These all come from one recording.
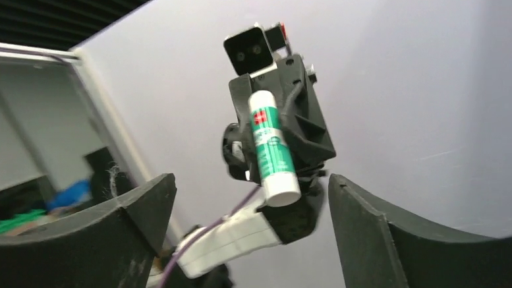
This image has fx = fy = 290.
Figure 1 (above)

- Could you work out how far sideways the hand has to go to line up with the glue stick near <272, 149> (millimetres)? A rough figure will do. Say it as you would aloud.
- Twelve millimetres to the right
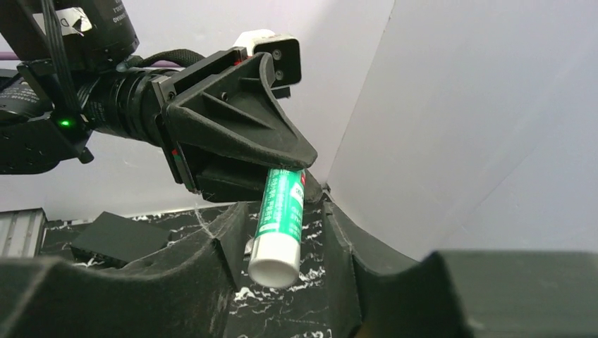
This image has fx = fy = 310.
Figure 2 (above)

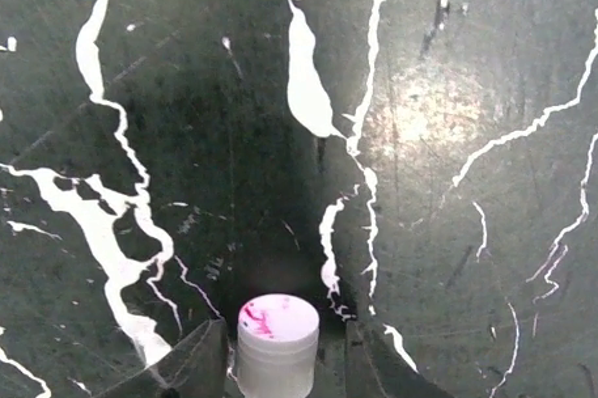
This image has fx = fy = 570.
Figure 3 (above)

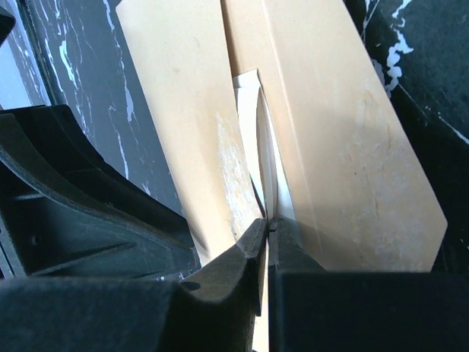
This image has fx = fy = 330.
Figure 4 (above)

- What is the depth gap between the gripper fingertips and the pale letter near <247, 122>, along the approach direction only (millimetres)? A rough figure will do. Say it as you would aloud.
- Twenty-four millimetres
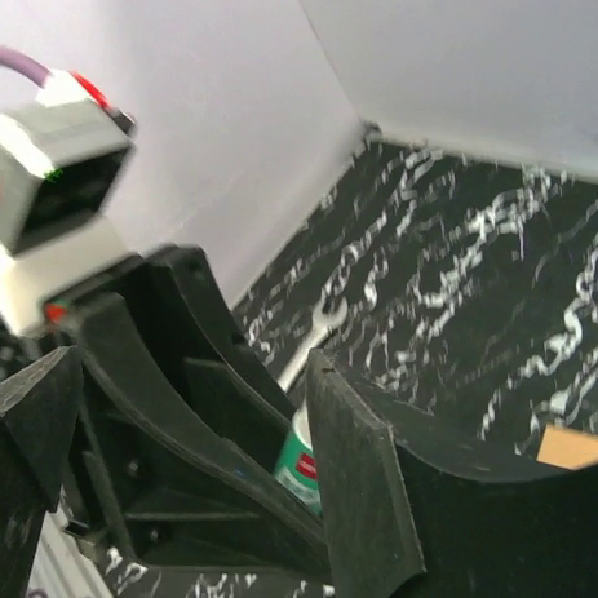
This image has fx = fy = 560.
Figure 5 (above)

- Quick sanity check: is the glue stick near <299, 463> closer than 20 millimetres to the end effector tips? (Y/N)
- N
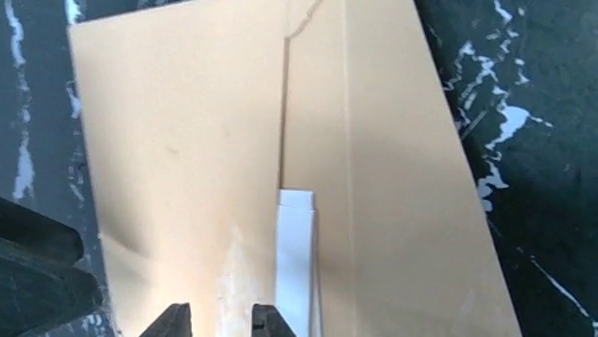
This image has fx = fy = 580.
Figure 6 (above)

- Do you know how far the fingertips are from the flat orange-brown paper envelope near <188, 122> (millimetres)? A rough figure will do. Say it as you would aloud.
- Seventy-one millimetres
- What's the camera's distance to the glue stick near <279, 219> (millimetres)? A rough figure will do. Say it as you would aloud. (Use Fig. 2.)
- One hundred twenty-six millimetres
